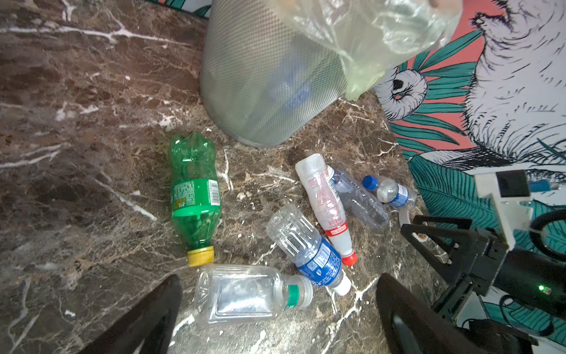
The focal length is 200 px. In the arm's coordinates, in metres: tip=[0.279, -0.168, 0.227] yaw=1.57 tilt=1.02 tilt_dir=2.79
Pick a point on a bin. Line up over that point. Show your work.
Bin: at (263, 85)
Going straight down, the gripper lands at: (200, 281)
Gap right in the picture ~ 0.023 m
Gap up in the picture ~ 0.204 m
Picture right, in the arm's axes = (cos(yaw), sin(yaw)) = (cos(1.57), sin(1.57)) = (0.001, 1.000)
Picture up, in the arm's axes = (-sin(yaw), cos(yaw)) = (-1.000, 0.001)
Move = gap right * picture right + gap up * picture up = 0.023 * (0.001, 1.000) + 0.204 * (-1.000, 0.001) = (-0.204, 0.023) m
Goal = tip + move = (0.279, -0.168) + (-0.204, 0.023) = (0.075, -0.145) m
Distance to move = sqrt((-0.204)**2 + 0.023**2) = 0.205 m
Lined up already (within 0.02 m)? 0.205 >= 0.02, so no
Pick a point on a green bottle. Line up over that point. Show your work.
Green bottle: at (195, 196)
Going straight down, the gripper lands at: (200, 281)
Gap right in the picture ~ -0.025 m
Gap up in the picture ~ 0.085 m
Picture right, in the arm's axes = (cos(yaw), sin(yaw)) = (cos(1.57), sin(1.57)) = (0.001, 1.000)
Picture up, in the arm's axes = (-sin(yaw), cos(yaw)) = (-1.000, 0.001)
Move = gap right * picture right + gap up * picture up = -0.025 * (0.001, 1.000) + 0.085 * (-1.000, 0.001) = (-0.085, -0.025) m
Goal = tip + move = (0.279, -0.168) + (-0.085, -0.025) = (0.194, -0.193) m
Distance to move = sqrt((-0.085)**2 + (-0.025)**2) = 0.089 m
Lined up already (within 0.02 m)? 0.089 >= 0.02, so no
